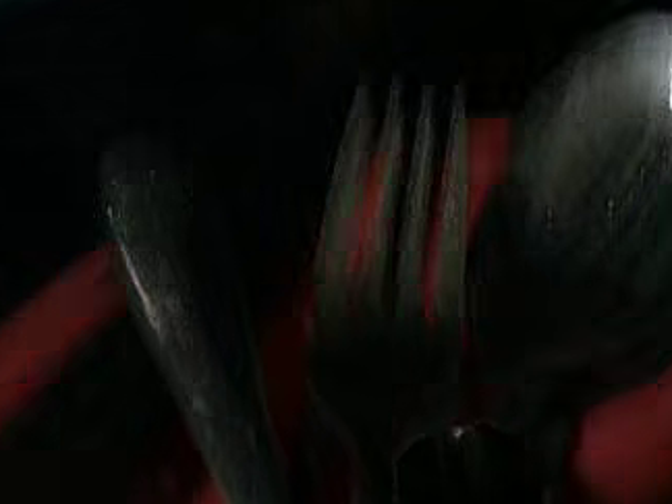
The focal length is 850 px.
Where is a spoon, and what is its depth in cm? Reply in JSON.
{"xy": [187, 299], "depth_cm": 10.5}
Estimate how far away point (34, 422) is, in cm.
12.3
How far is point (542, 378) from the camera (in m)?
0.115
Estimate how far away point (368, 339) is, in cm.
11.5
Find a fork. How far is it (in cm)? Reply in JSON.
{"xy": [388, 276], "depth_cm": 11.9}
